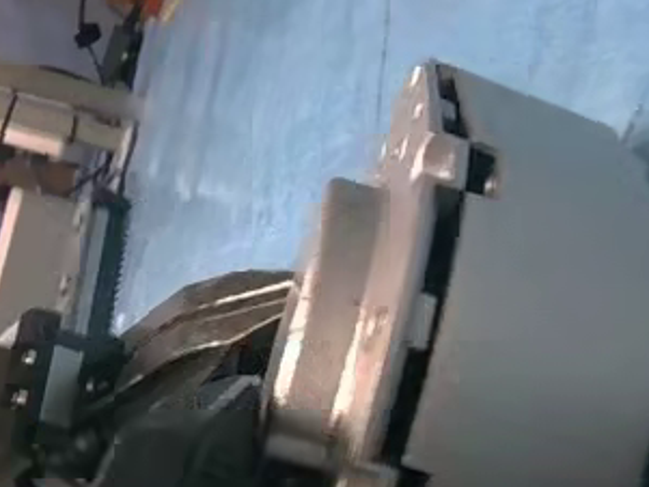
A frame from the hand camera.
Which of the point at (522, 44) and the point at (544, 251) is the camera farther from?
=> It would be the point at (522, 44).
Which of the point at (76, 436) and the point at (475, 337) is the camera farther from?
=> It would be the point at (76, 436).
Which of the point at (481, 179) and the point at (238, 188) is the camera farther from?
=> It would be the point at (238, 188).
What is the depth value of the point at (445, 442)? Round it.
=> Approximately 9 cm.
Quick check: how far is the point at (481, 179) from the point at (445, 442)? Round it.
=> Roughly 3 cm in a straight line.
